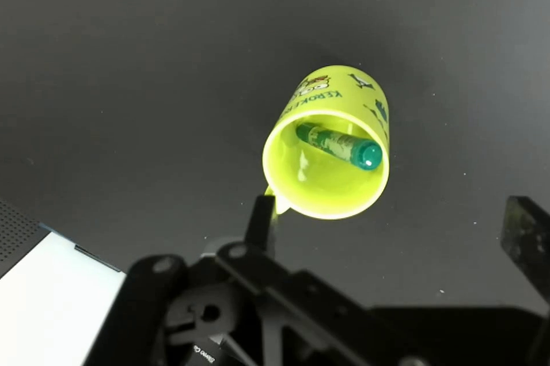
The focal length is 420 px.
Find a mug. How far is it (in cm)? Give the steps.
Position in the image: (320, 187)
Edge pixels: (325, 67), (325, 219)
Size in pixels = 219 - 67 = 152 px
Real size ≈ 12.2 cm
Depth = focal length * real size / size in pixels = 420 * 12.2 / 152 = 33.7 cm
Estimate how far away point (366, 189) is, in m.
0.299
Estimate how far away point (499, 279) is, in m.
0.437
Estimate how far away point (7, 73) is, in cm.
40.4
